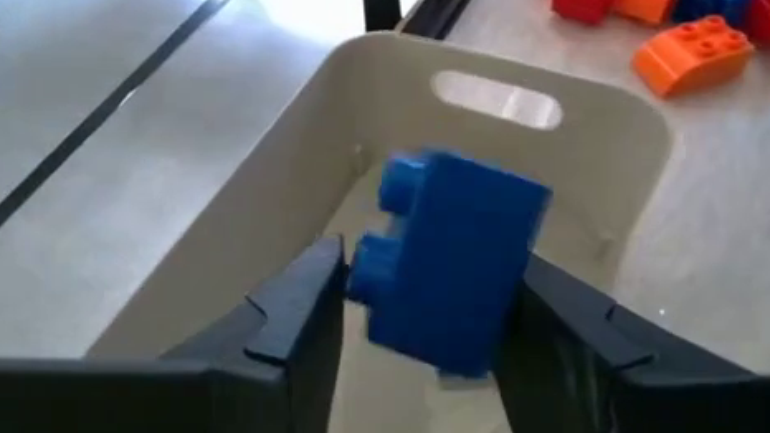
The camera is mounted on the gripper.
Would the centre of the photo get closer to the orange brick located at [696, 55] if the orange brick located at [696, 55] were nudged slightly rightward?
no
Should someone behind the camera, looking the same way, grab the orange brick located at [696, 55] with their right or left hand to avoid reaching across their body?
right
